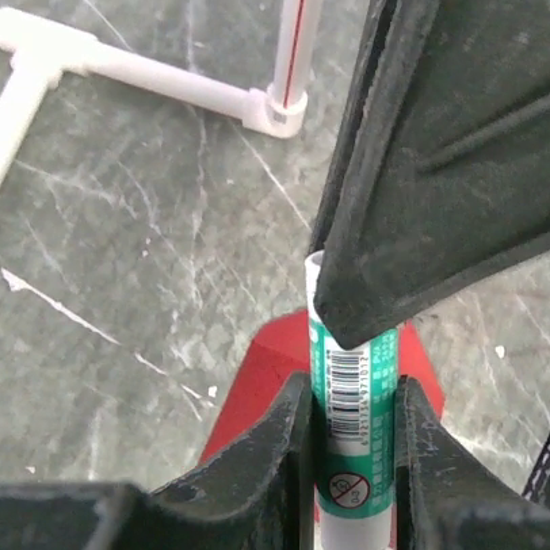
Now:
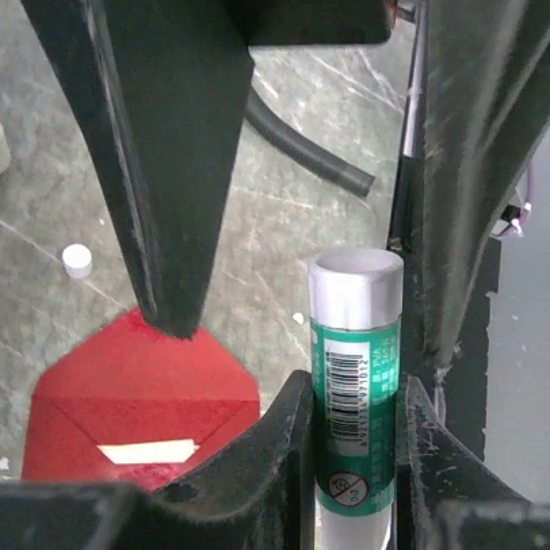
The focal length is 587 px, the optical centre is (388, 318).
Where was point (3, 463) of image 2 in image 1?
[212, 391]
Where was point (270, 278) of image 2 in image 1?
[485, 304]
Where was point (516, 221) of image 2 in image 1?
out of view
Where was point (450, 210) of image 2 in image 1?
moved
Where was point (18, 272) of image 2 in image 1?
[274, 228]
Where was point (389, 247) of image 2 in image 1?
out of view
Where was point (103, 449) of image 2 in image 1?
hidden
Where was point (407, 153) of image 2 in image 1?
out of view
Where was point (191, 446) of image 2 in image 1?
hidden
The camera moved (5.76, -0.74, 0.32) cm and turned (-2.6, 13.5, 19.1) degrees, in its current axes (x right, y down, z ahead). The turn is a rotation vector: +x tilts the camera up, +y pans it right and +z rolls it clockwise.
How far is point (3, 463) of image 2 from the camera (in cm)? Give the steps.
Same point in image 1: (212, 391)
Lens distortion: too large to triangulate
Estimated depth ≈ 40.1 cm
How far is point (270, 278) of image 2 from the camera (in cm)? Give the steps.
Same point in image 1: (485, 304)
Lens distortion: small
Without the rotation = (485, 304) rotated by (2.6, -13.5, -19.1) degrees = (334, 270)
Shift in x = 334 − 270 = 64 px
Pixels from centre = 334 − 388 = -54 px
Depth = (focal length × move right − pixels from centre × move ahead) ÷ shift = (587 × 5.76 − (-54) × 0.32) ÷ 64 = (3381.12 − (-17.28)) ÷ 64 = 3398.4 ÷ 64 = 53.1 cm
